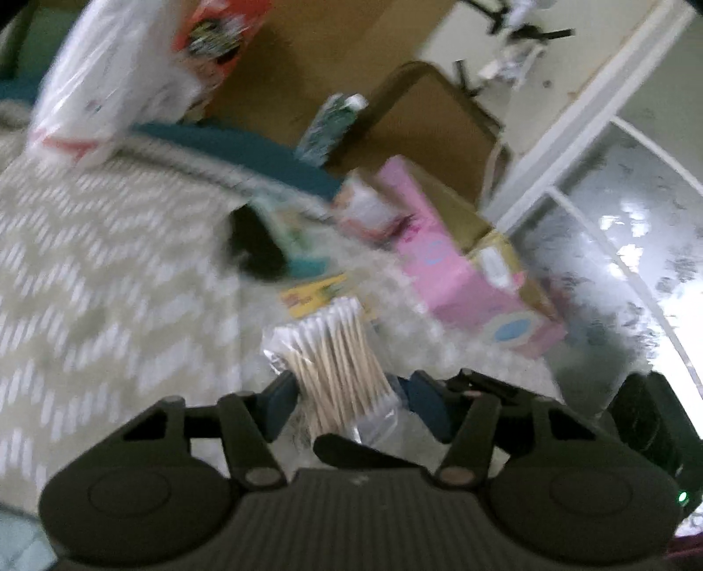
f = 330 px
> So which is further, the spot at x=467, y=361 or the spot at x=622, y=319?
In this photo, of the spot at x=467, y=361 and the spot at x=622, y=319, the more distant one is the spot at x=622, y=319.
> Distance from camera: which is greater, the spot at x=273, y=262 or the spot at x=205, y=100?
Ranking the spot at x=273, y=262 and the spot at x=205, y=100 by depth, the farther comes out as the spot at x=205, y=100.
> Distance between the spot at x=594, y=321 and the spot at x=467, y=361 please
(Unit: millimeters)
The segment joining the spot at x=594, y=321 and the spot at x=467, y=361 has a length of 402mm.
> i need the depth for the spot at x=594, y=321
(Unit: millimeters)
The spot at x=594, y=321 appears at a camera distance of 519mm.
